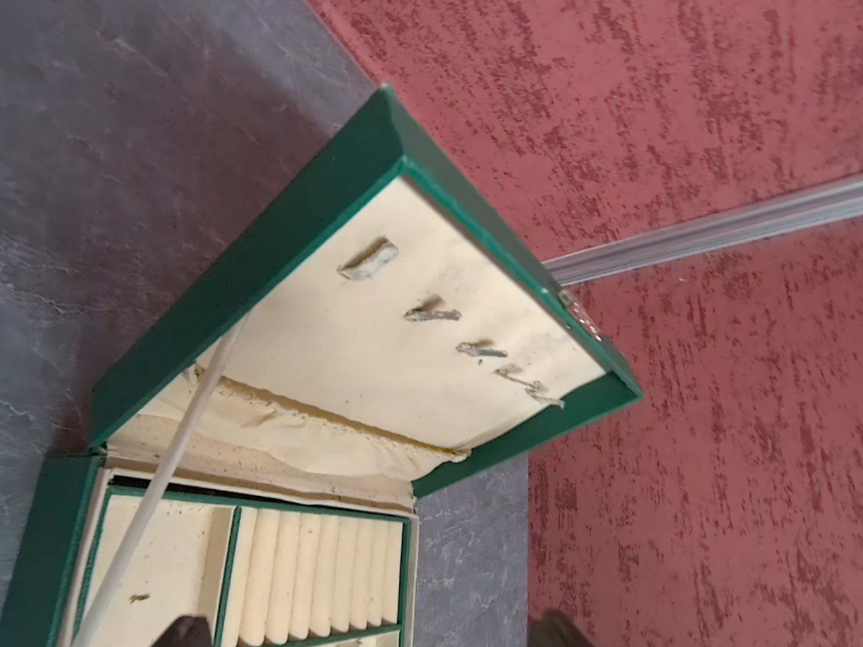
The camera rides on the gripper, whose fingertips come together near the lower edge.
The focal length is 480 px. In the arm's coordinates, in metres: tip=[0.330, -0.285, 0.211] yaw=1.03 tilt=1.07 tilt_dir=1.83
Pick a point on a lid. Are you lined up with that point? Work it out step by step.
Lid: at (418, 356)
Spot straight below the gripper: (75, 559)
Gap right in the picture ≈ 0.105 m
Gap up in the picture ≈ 0.082 m
Picture right, in the arm's axes = (cos(yaw), sin(yaw)) = (cos(1.03), sin(1.03)) = (0.515, 0.857)
Picture up, in the arm's axes = (-sin(yaw), cos(yaw)) = (-0.857, 0.515)
Move = gap right × picture right + gap up × picture up = 0.105 × (0.515, 0.857) + 0.082 × (-0.857, 0.515) = (-0.016, 0.132) m
New position = tip + move = (0.330, -0.285) + (-0.016, 0.132) = (0.314, -0.153) m
Length of the move = √((-0.016)² + 0.132²) = 0.133 m
Lined up (within 0.02 m)? 0.133 ≥ 0.02, so no
